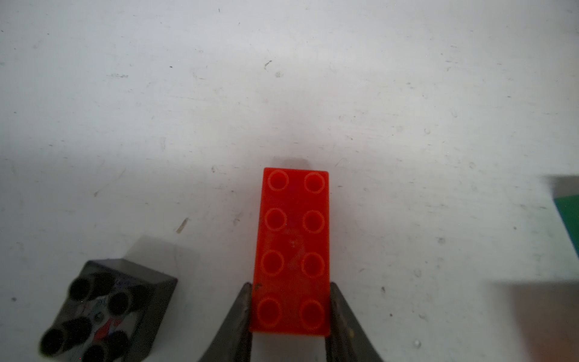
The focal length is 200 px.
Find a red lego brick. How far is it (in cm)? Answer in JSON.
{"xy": [290, 296], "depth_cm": 8.0}
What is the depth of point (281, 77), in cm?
13.7
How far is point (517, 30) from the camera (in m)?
0.159
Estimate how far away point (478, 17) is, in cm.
16.2
